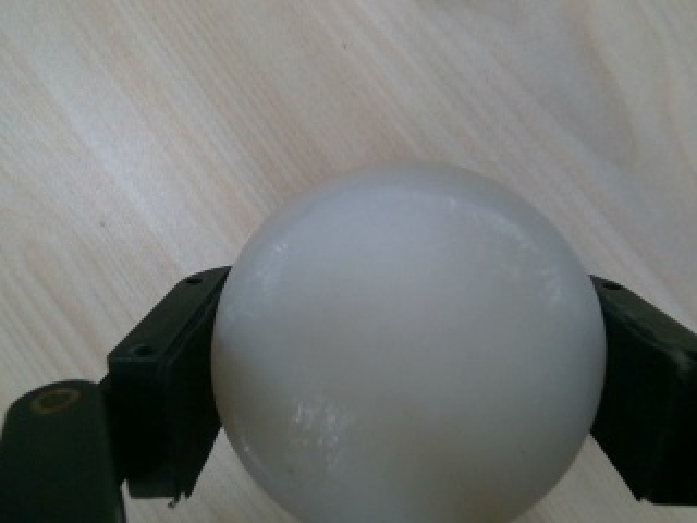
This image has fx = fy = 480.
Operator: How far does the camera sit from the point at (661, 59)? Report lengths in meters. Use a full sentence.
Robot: From the viewpoint of this photo, the point at (661, 59) is 0.140 meters away.
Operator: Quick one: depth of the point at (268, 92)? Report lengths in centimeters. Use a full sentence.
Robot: Looking through the camera, the point at (268, 92) is about 14.4 centimeters away.
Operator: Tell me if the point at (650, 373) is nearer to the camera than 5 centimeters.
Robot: Nope.
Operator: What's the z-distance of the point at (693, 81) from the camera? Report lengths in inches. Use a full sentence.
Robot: The estimated depth of the point at (693, 81) from the camera is 5.5 inches.
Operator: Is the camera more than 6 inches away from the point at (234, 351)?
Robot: Nope.
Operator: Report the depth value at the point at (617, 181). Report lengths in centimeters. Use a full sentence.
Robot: Measured from the camera, the point at (617, 181) is 14.3 centimeters away.
